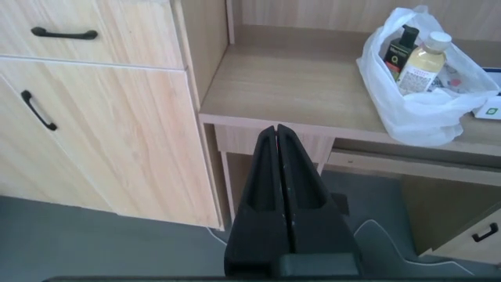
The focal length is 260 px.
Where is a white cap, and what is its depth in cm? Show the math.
Position in the image: (439, 39)
Edges: (434, 50), (442, 32)
Apparent size = √((442 − 434)² + (50 − 32)²) = 20 px
Physical size ≈ 3.2 cm
Distance = focal length × physical size / apparent size = 260 × 3.2 / 20 = 41.6 cm
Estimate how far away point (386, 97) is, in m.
0.44
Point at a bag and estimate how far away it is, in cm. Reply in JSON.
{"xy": [419, 116], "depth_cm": 41.9}
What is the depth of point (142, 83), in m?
0.47
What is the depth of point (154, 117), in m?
0.53
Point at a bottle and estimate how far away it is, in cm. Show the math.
Position in the image: (425, 63)
Edges: (410, 55), (438, 72)
Apparent size = √((438 − 410)² + (72 − 55)²) = 33 px
Physical size ≈ 5.3 cm
Distance = focal length × physical size / apparent size = 260 × 5.3 / 33 = 41.8 cm
